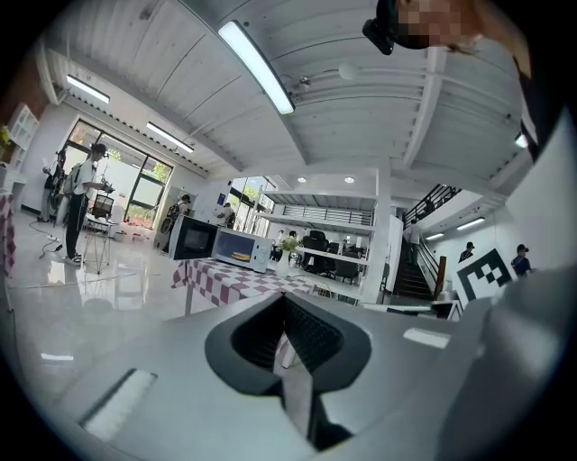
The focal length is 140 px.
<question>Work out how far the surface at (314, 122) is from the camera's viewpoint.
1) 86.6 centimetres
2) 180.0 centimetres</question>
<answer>2) 180.0 centimetres</answer>
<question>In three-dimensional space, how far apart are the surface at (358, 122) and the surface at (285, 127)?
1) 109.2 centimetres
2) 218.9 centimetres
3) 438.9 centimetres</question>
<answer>1) 109.2 centimetres</answer>
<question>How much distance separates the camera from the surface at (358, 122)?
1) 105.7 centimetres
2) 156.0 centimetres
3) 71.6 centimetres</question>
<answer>2) 156.0 centimetres</answer>
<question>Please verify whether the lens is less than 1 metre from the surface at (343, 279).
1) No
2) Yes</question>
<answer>1) No</answer>
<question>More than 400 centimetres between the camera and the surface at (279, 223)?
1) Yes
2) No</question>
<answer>2) No</answer>
